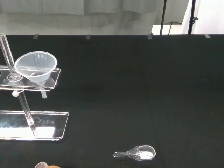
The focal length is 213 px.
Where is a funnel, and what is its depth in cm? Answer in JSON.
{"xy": [35, 65], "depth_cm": 51.2}
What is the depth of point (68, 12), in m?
1.12
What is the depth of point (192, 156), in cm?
55.3
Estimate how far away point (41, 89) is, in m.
0.48
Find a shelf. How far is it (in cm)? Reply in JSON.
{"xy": [52, 81], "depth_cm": 49.9}
